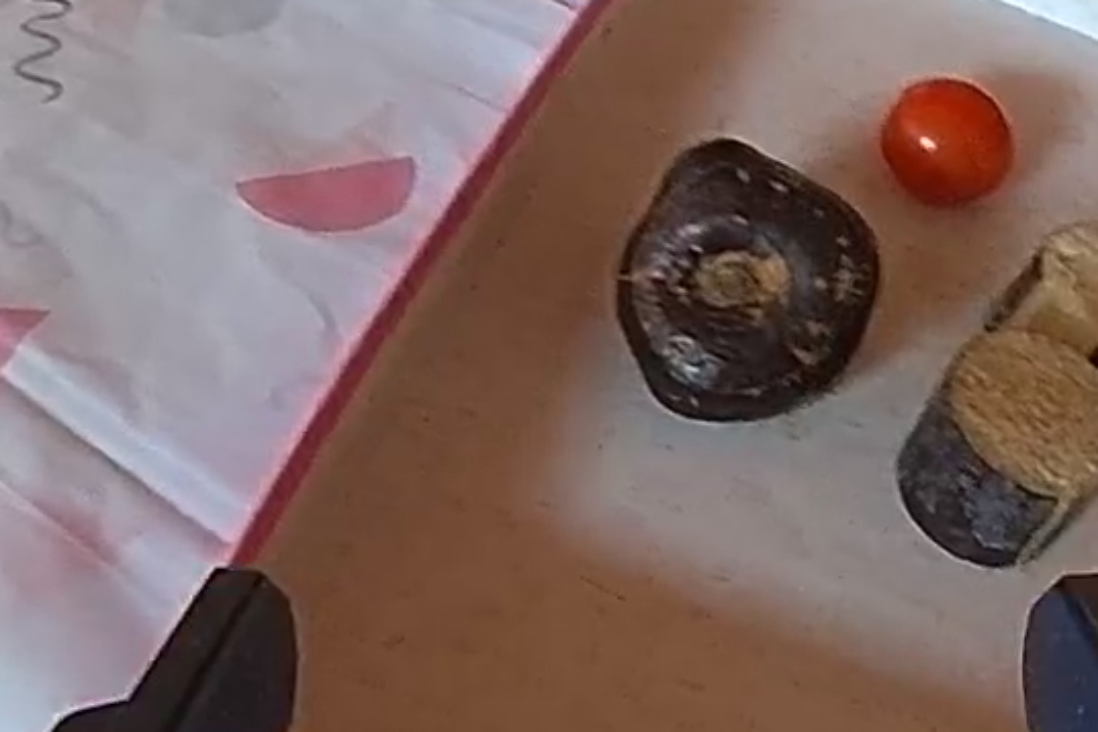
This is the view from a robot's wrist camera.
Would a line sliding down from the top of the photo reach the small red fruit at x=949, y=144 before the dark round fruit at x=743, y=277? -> yes
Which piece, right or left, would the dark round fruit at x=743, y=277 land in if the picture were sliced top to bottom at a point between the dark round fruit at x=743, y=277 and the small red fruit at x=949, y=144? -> left
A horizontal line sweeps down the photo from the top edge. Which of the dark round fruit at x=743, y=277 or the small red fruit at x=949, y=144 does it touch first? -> the small red fruit
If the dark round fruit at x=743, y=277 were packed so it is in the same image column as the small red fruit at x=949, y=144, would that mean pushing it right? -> yes
